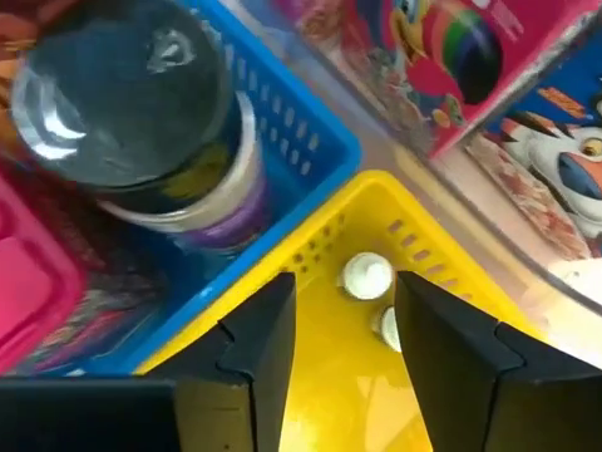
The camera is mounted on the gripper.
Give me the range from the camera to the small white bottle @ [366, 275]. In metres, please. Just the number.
0.143
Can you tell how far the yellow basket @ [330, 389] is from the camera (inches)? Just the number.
7.0
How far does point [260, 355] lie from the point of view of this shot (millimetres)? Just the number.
65
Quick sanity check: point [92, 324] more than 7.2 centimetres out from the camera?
Yes.
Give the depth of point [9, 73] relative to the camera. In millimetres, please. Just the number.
110
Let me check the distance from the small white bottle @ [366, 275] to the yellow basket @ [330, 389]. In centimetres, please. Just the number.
6.5
